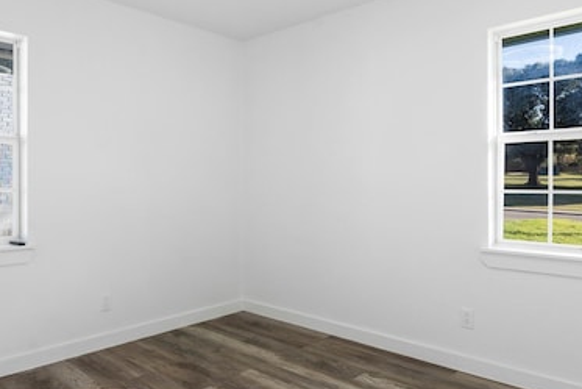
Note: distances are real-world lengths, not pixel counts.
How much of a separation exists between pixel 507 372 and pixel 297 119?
2.56m

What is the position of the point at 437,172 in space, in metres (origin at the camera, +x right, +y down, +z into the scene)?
(1.04, -0.16, 3.60)

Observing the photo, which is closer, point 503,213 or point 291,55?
point 503,213

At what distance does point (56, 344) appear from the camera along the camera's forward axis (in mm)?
3377

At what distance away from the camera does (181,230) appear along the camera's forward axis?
4325mm

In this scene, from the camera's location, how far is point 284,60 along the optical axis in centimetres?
452

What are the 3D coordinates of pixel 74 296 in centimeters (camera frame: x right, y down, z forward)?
(-166, 78, 349)

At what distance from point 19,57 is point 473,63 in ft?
10.4

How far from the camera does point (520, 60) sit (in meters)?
3.40

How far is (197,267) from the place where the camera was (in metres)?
4.48

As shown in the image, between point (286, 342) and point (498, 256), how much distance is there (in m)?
1.73

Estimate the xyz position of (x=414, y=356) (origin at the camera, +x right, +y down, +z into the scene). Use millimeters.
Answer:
(902, 1213, 3712)

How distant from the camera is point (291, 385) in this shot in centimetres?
316

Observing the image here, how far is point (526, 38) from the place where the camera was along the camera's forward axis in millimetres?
3367

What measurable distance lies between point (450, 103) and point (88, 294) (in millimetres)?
3056

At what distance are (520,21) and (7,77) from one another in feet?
11.4

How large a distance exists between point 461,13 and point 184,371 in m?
3.16

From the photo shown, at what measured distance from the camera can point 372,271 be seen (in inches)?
156

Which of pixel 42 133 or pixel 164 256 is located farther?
pixel 164 256

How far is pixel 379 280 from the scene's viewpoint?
392 centimetres

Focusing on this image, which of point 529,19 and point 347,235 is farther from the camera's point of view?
point 347,235
